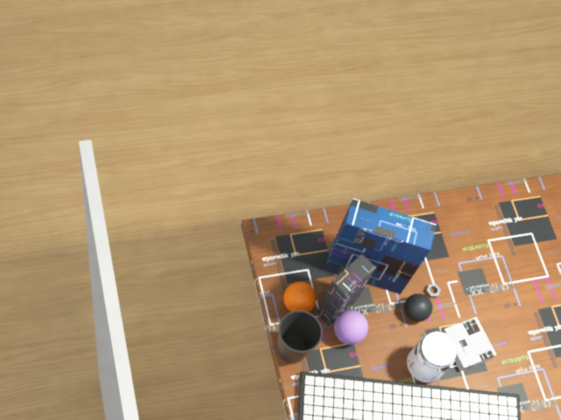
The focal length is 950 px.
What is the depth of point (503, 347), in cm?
190.6
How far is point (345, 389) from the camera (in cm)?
180.0
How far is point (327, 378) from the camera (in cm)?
180.5
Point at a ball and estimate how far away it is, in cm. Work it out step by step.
Location: (351, 327)
Opposite edges: (343, 342), (358, 312)
Span in the image = √((358 − 343)² + (342 − 312)²) = 34 px
Real span ≈ 6.4 cm
Depth = focal length × real span / span in the image = 950 × 6.4 / 34 = 178.8 cm
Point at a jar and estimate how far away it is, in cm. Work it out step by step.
Location: (431, 357)
Opposite edges: (418, 343), (445, 371)
Span in the image = √((445 − 418)² + (371 − 343)²) = 39 px
Real span ≈ 7.3 cm
Depth = focal length × real span / span in the image = 950 × 7.3 / 39 = 177.8 cm
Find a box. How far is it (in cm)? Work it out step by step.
Location: (470, 344)
Opposite edges: (460, 323), (478, 364)
Span in the image = √((478 − 460)² + (364 − 323)²) = 45 px
Real span ≈ 8.7 cm
Depth = focal length × real span / span in the image = 950 × 8.7 / 45 = 183.7 cm
